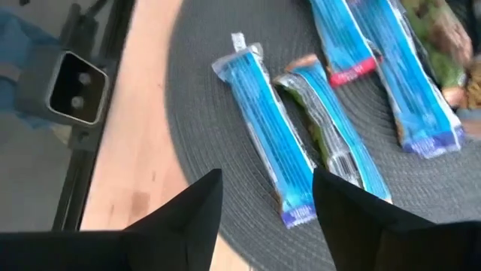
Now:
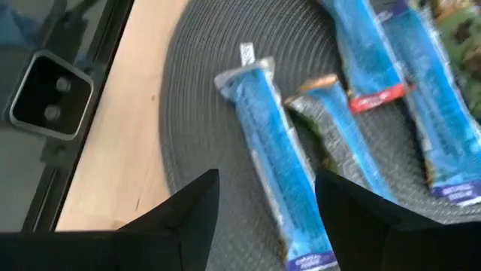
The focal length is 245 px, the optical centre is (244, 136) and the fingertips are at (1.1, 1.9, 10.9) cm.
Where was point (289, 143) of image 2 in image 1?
[278, 114]
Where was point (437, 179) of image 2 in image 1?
[406, 136]
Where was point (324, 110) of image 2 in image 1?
[307, 84]
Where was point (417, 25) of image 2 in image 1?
[384, 6]
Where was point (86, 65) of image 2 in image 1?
[100, 62]
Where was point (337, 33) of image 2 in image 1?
[314, 18]
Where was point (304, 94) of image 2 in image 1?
[289, 72]
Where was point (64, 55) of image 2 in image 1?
[81, 53]
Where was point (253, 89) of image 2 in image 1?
[246, 71]
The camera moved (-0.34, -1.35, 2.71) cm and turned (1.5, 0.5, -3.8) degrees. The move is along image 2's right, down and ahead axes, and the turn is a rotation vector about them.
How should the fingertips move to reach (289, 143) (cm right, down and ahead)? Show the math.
In image 1: (278, 114)
Lens distortion: small
With the camera's turn undone = (278, 114) rotated by (-1.5, -0.5, 3.8) degrees = (277, 123)
Shift in y = 123 - 143 = -20 px
Pixels from centre = 123 - 136 = -13 px
Depth = (focal length * move down - pixels from centre * move ahead) / shift = (245 * (-1.35) - (-13) * 2.71) / (-20) = (-330.75 - (-35.23)) / (-20) = -295.52 / (-20) = 14.8 cm
Right of the camera = (x - centre x) * depth / focal length = (289 - 244) * 14.8 / 245 = 2.7 cm
Down from the camera = (y - centre y) * depth / focal length = (143 - 136) * 14.8 / 245 = 0.4 cm
Offset = (right, down, depth) - fingertips = (2.7, 0.4, 14.8) - (1.1, 1.9, 10.9) = (1.6, -1.5, 3.9) cm
Between the fingers? no
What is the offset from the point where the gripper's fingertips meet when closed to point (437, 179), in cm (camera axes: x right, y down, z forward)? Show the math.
In image 1: (406, 136)
Lens distortion: small
With the camera's turn undone = (406, 136) rotated by (-1.5, -0.5, 3.8) degrees = (403, 153)
Shift in x = 403 - 437 = -34 px
Pixels from centre = 403 - 244 = 159 px
Depth = (focal length * move right - pixels from centre * move ahead) / shift = (245 * (-0.34) - 159 * 2.71) / (-34) = (-83.3 - 430.89) / (-34) = -514.19 / (-34) = 15.1 cm
Right of the camera ~ 12.1 cm
Down from the camera ~ 2.7 cm
Offset = (right, down, depth) - fingertips = (12.1, 2.7, 15.1) - (1.1, 1.9, 10.9) = (11.0, 0.8, 4.2) cm
Between the fingers? no
